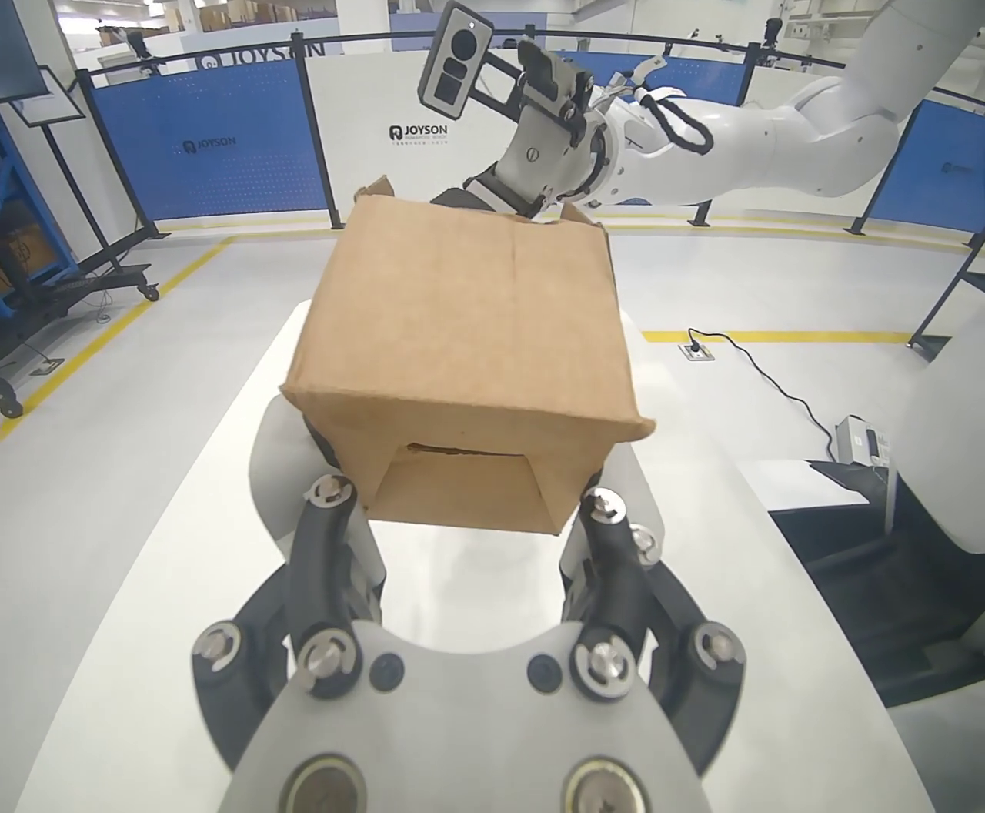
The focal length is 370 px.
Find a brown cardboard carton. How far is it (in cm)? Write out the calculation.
Position in the image: (459, 365)
Edge pixels: (299, 340), (631, 383)
Size in the image = sqrt((631 - 299)^2 + (383 - 340)^2) = 335 px
True size: about 7.6 cm
Depth = focal length * true size / size in the image = 370 * 7.6 / 335 = 8.4 cm
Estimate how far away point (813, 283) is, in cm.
213.4
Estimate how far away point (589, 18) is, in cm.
338.1
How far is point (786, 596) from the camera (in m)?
0.300
